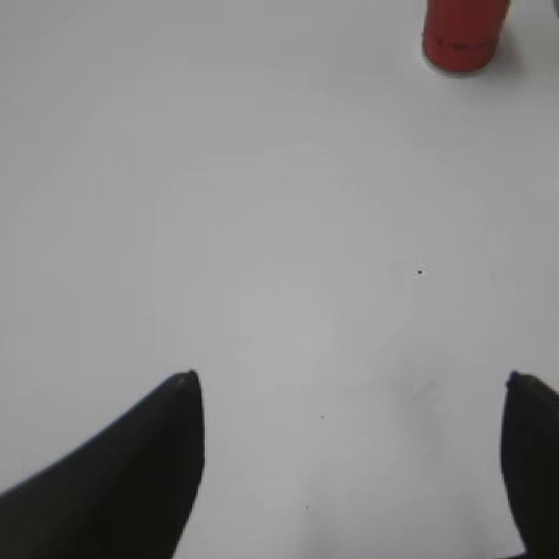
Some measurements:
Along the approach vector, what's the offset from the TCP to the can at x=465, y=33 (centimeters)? Something like 33.0 centimeters.
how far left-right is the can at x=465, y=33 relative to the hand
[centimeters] 8.4 centimeters right, roughly.
